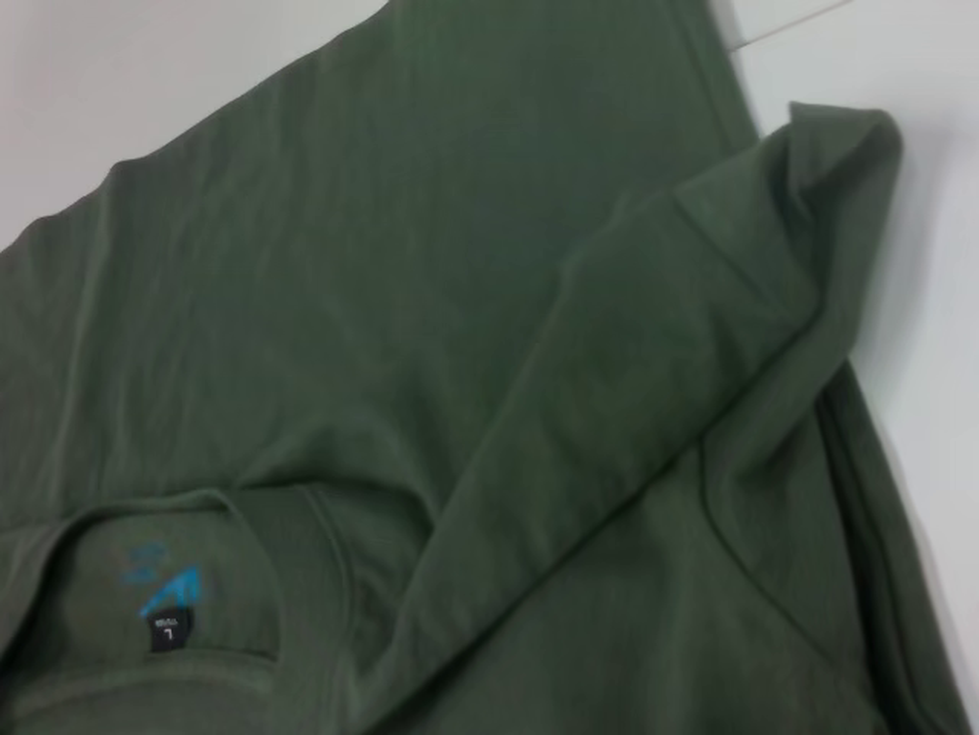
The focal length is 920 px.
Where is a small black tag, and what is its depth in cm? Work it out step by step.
Location: (170, 628)
Edges: (168, 607), (175, 649)
Size in the image = √((175 − 168)² + (649 − 607)²) = 43 px
True size ≈ 1.5 cm
Distance from the camera = focal length × true size / size in the image = 920 × 1.5 / 43 = 32.1 cm
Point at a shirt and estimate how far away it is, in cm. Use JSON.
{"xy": [718, 307], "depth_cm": 24.6}
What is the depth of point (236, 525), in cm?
32.5
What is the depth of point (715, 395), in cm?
24.0
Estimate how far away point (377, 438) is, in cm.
30.7
